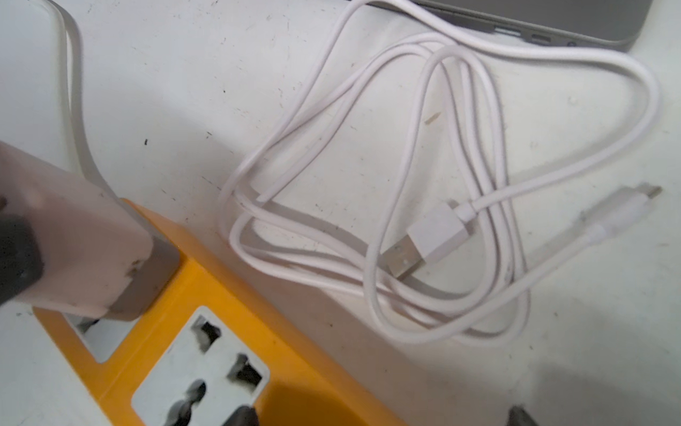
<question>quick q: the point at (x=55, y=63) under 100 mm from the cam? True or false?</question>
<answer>False</answer>
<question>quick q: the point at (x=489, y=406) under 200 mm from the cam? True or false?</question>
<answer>True</answer>
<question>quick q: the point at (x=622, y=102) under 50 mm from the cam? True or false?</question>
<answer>False</answer>
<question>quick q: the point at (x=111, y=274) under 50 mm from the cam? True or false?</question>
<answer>False</answer>
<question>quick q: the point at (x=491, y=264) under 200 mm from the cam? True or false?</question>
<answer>True</answer>
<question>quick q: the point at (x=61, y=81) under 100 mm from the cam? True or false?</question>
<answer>False</answer>
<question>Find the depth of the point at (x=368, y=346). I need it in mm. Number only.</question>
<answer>127</answer>
